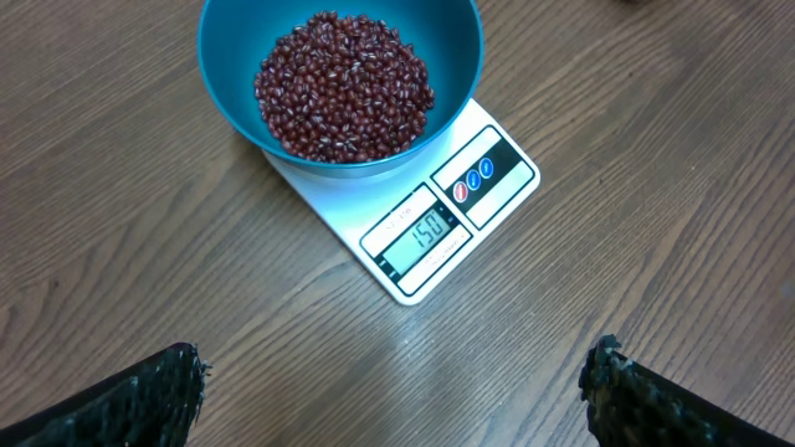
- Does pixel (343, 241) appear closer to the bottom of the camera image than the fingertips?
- no
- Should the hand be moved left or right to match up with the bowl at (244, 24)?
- left
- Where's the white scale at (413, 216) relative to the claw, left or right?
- right
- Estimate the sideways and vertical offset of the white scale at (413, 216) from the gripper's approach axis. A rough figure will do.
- right by 1 centimetre, down by 5 centimetres
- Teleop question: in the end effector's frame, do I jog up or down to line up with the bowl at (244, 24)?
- up
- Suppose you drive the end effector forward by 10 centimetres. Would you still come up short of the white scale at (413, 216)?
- yes
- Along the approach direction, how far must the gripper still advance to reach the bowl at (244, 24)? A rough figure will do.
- 23 centimetres
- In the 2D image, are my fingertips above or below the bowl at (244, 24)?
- below
